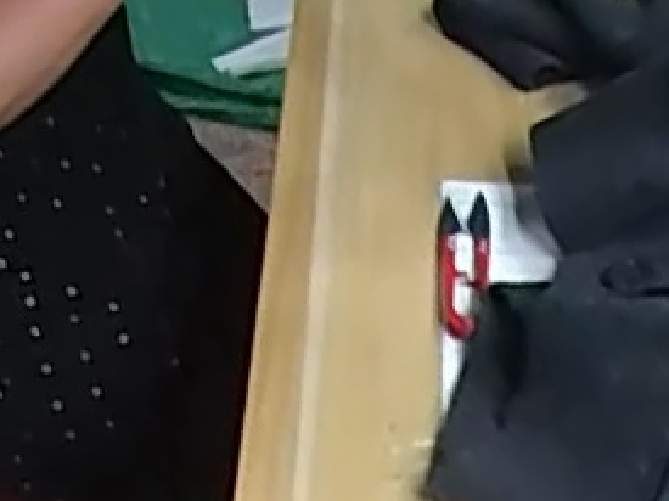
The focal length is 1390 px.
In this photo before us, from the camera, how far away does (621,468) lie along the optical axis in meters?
0.609

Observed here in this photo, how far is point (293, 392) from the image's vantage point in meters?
0.670

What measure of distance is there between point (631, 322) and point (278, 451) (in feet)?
0.564

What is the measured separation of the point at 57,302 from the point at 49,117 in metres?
0.116

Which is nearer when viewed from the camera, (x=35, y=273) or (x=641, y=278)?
(x=641, y=278)

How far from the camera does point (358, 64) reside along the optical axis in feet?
2.893

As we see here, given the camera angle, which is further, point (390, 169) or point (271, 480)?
point (390, 169)

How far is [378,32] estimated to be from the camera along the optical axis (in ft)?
2.978

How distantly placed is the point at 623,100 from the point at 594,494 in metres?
0.251

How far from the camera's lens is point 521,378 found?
660 millimetres

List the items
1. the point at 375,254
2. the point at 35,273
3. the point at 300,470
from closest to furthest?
the point at 300,470 → the point at 375,254 → the point at 35,273

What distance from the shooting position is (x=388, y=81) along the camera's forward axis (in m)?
0.878

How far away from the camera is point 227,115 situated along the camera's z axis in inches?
76.91

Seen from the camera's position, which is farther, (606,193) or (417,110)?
(417,110)

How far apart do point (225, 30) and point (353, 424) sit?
59.19 inches

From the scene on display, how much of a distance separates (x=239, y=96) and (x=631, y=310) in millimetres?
1398

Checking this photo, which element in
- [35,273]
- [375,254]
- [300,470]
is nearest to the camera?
[300,470]

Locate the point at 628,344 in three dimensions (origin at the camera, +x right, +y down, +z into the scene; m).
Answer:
(0.132, 0.042, 0.639)

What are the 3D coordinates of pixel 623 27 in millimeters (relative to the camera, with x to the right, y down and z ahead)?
(168, -130, 825)

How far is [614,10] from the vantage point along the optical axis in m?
0.866

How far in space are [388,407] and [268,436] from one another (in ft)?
0.195

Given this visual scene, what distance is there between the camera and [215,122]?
196.9 centimetres

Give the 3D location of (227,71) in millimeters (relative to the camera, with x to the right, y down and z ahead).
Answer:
(-155, -259, 2003)
